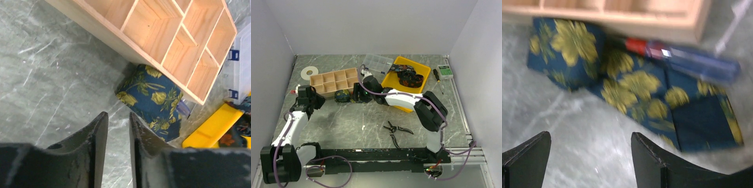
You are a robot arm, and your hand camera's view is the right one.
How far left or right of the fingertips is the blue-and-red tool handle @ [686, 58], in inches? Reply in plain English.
With respect to the gripper tips, the lateral displacement of the blue-and-red tool handle @ [686, 58] is 3.3in right.
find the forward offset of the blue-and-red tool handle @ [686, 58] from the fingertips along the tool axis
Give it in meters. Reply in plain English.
In the pointing direction, the distance still to close between the jaws and the blue-and-red tool handle @ [686, 58] is 0.070m.
